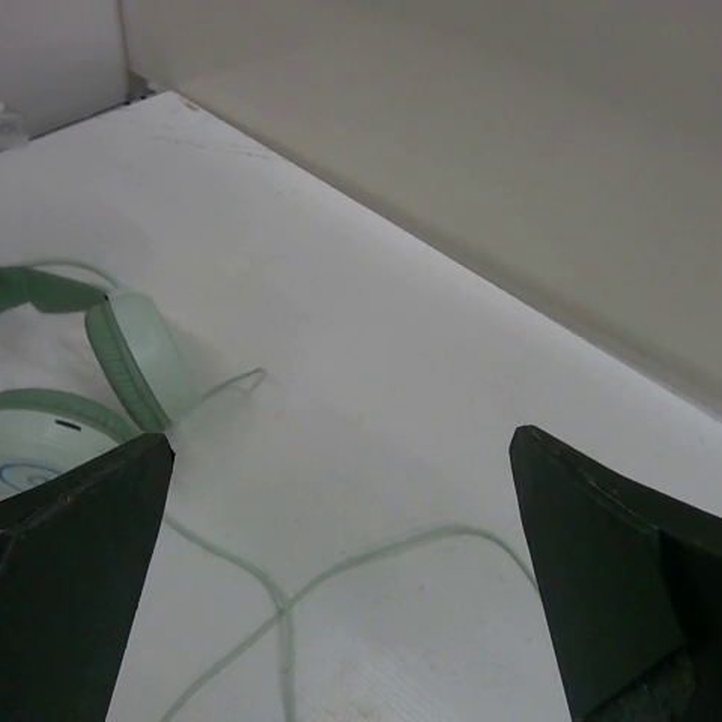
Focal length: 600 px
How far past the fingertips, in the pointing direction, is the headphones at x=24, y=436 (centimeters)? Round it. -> 12
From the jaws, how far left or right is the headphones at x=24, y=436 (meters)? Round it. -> left 0.20
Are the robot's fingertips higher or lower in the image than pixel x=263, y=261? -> lower
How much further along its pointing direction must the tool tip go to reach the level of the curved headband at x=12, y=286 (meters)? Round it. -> 0.26
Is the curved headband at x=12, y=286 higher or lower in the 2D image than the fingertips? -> higher
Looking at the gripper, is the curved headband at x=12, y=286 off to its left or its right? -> left
